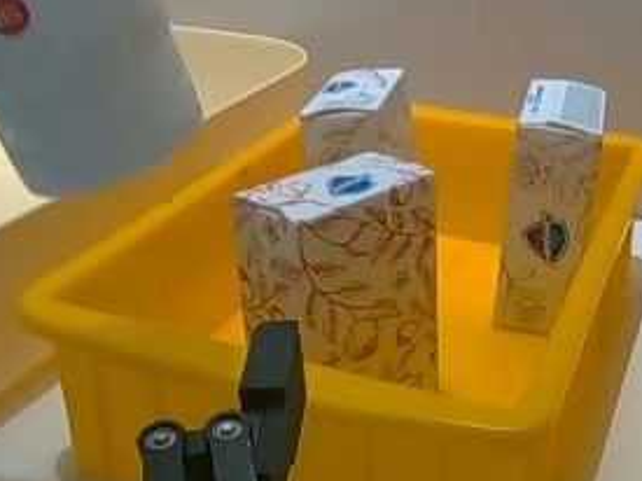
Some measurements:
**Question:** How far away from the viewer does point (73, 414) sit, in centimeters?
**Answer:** 33.3

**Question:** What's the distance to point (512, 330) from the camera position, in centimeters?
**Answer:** 40.9

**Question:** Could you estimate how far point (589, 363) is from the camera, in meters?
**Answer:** 0.365

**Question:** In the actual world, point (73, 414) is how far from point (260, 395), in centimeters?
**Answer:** 19.2

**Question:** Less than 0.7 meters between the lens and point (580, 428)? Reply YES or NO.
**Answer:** YES

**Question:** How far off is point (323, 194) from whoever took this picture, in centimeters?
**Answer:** 30.3

